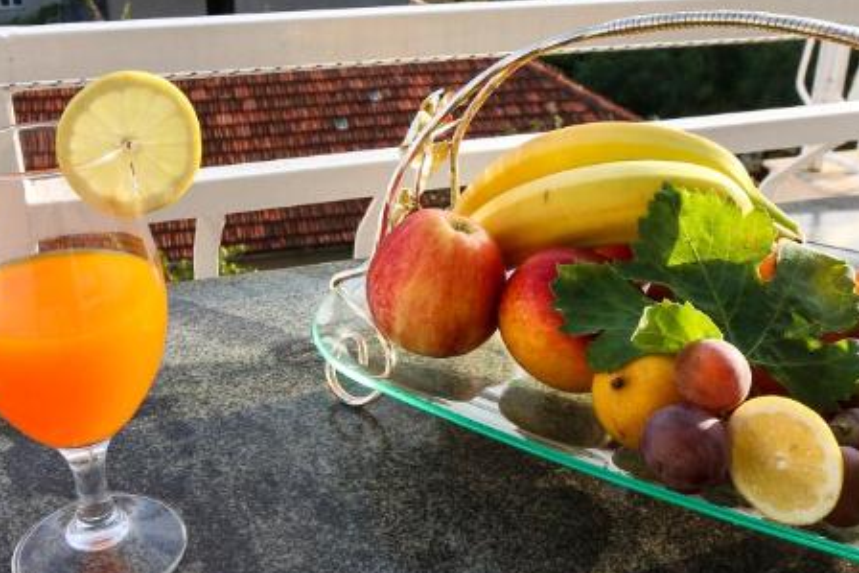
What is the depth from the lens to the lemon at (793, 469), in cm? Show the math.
Opposite edges: (787, 397), (787, 526)
Actual size parallel to the image plane ≈ 6.8 cm
Size in the image = 526 - 397 = 129 px
Focal length ≈ 890 px
Depth = focal length × actual size / size in the image = 890 × 6.8 / 129 = 46.9 cm
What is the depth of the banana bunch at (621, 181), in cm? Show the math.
Opposite edges: (456, 207), (753, 181)
Actual size parallel to the image plane ≈ 22.5 cm
Size in the image = √((753 - 456)² + (207 - 181)²) = 298 px
Depth = focal length × actual size / size in the image = 890 × 22.5 / 298 = 67.2 cm
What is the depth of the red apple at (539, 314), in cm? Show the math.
Opposite edges: (553, 248), (560, 391)
Actual size parallel to the image plane ≈ 9.6 cm
Size in the image = √((560 - 553)² + (391 - 248)²) = 143 px
Depth = focal length × actual size / size in the image = 890 × 9.6 / 143 = 59.7 cm
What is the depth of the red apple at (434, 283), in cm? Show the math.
Opposite edges: (434, 208), (434, 359)
Actual size parallel to the image plane ≈ 10.6 cm
Size in the image = 359 - 208 = 151 px
Depth = focal length × actual size / size in the image = 890 × 10.6 / 151 = 62.5 cm
